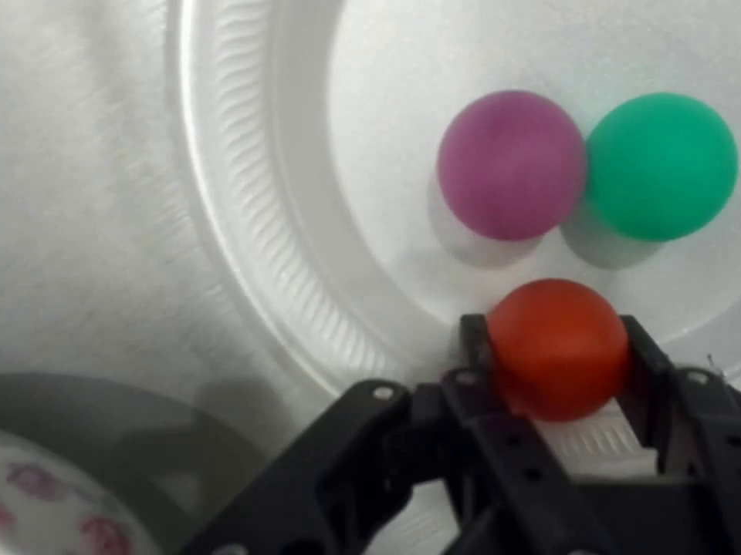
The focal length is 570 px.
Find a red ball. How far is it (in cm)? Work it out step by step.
Position in the image: (558, 362)
Edges: (534, 281), (581, 417)
Apparent size = √((581 - 534)² + (417 - 281)²) = 144 px
Actual size ≈ 3.8 cm
Depth = focal length · actual size / apparent size = 570 · 3.8 / 144 = 15.0 cm
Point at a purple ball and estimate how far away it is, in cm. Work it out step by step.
Position in the image: (512, 166)
Edges: (459, 113), (564, 217)
Apparent size = √((564 - 459)² + (217 - 113)²) = 148 px
Actual size ≈ 3.7 cm
Depth = focal length · actual size / apparent size = 570 · 3.7 / 148 = 14.2 cm
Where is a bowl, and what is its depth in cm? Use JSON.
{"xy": [28, 493], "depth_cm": 12.6}
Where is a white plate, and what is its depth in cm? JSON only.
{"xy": [282, 261], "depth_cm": 15.9}
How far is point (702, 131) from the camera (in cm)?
14.2
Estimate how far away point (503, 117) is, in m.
0.13
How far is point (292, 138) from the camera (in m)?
0.16
